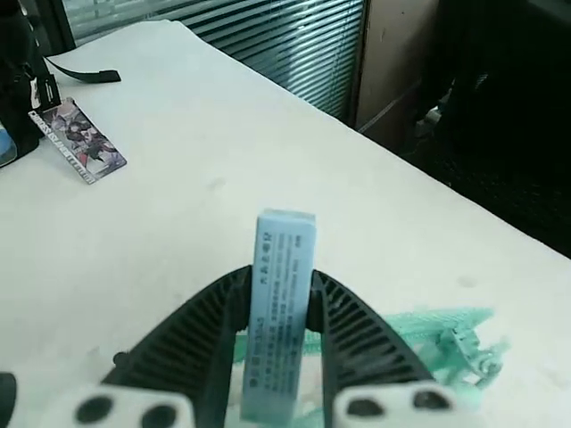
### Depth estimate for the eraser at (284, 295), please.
It's 0.125 metres away.

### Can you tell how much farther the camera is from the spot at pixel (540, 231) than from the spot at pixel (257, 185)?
by 0.244 metres

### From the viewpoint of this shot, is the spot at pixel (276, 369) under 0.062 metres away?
no

